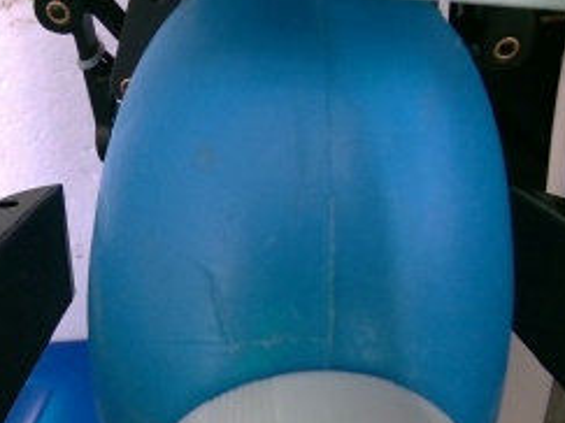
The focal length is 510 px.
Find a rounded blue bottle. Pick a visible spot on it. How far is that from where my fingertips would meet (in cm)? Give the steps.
Where the fingertips would meet: pixel (278, 213), depth ≈ 11.2 cm
Rounded blue bottle: pixel (303, 240), depth ≈ 6.0 cm
Forward = object depth − fingertip depth = 6.0 − 11.2 = -5.2 cm
Right of the fingertips ≈ -0.2 cm
Down from the fingertips ≈ 0.2 cm
Total distance = √(forward² + right² + down²) = √((-5.2)² + (-0.2)² + 0.2²) = 5.2 cm
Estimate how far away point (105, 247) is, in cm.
6.8
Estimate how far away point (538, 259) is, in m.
0.090
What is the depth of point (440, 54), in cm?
6.4
